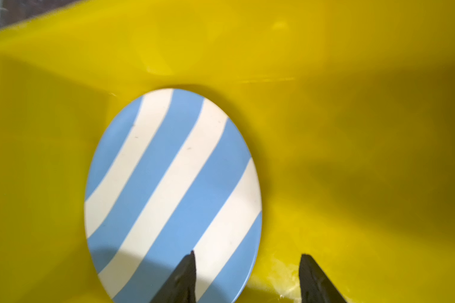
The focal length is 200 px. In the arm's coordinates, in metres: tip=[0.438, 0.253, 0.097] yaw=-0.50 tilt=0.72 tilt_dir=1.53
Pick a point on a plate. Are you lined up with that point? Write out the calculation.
Plate: at (172, 191)
Going straight down, the gripper lands at: (275, 233)
Gap right in the picture ~ -0.092 m
Gap up in the picture ~ 0.029 m
Picture right, in the arm's axes = (cos(yaw), sin(yaw)) = (cos(-0.50), sin(-0.50)) = (0.878, -0.479)
Picture up, in the arm's axes = (-sin(yaw), cos(yaw)) = (0.479, 0.878)
Move = gap right * picture right + gap up * picture up = -0.092 * (0.878, -0.479) + 0.029 * (0.479, 0.878) = (-0.067, 0.070) m
New position = tip + move = (0.438, 0.253) + (-0.067, 0.070) = (0.371, 0.323) m
Distance to move = sqrt((-0.067)**2 + 0.070**2) = 0.097 m
Lined up (within 0.02 m)? 0.097 >= 0.02, so no
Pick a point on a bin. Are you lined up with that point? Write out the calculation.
Bin: at (367, 67)
Going straight down, the gripper lands at: (275, 233)
Gap right in the picture ~ 0.070 m
Gap up in the picture ~ 0.105 m
Picture right, in the arm's axes = (cos(yaw), sin(yaw)) = (cos(-0.50), sin(-0.50)) = (0.878, -0.479)
Picture up, in the arm's axes = (-sin(yaw), cos(yaw)) = (0.479, 0.878)
Move = gap right * picture right + gap up * picture up = 0.070 * (0.878, -0.479) + 0.105 * (0.479, 0.878) = (0.112, 0.059) m
New position = tip + move = (0.438, 0.253) + (0.112, 0.059) = (0.550, 0.312) m
Distance to move = sqrt(0.112**2 + 0.059**2) = 0.127 m
Lined up (within 0.02 m)? 0.127 >= 0.02, so no
